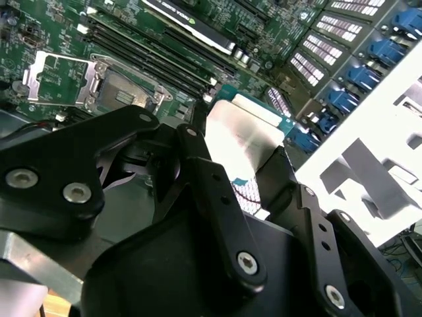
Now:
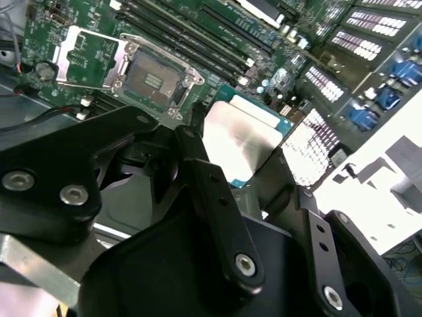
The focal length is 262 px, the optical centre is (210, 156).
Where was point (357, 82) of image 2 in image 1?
[300, 107]
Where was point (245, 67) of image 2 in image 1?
[209, 85]
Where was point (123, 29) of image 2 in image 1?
[93, 50]
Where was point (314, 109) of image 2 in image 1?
hidden
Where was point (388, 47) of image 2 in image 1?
[326, 76]
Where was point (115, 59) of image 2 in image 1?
[86, 78]
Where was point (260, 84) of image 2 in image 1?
hidden
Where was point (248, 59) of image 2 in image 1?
[211, 79]
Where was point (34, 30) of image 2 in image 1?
[9, 50]
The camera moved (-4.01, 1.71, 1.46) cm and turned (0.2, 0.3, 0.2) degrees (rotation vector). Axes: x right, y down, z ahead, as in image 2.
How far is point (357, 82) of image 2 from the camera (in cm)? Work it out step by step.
Same point in image 1: (300, 107)
Lens distortion: small
Without the rotation = (300, 107) rotated by (-0.2, -0.3, -0.2) degrees = (298, 108)
Parallax in x = 298 - 357 = -59 px
Pixels from centre = 298 - 210 = 88 px
Depth = (focal length * move right - pixels from centre * move ahead) / parallax = (262 * (-4.01) - 88 * 1.46) / (-59) = (-1050.62 - 128.48) / (-59) = -1179.1 / (-59) = 20.0 cm
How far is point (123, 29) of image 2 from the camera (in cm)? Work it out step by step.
Same point in image 1: (93, 50)
Lens distortion: small
Without the rotation = (93, 50) rotated by (-0.2, -0.3, -0.2) degrees = (91, 51)
Parallax in x = 91 - 123 = -32 px
Pixels from centre = 91 - 210 = -119 px
Depth = (focal length * move right - pixels from centre * move ahead) / parallax = (262 * (-4.01) - (-119) * 1.46) / (-32) = (-1050.62 - (-173.74)) / (-32) = -876.88 / (-32) = 27.4 cm
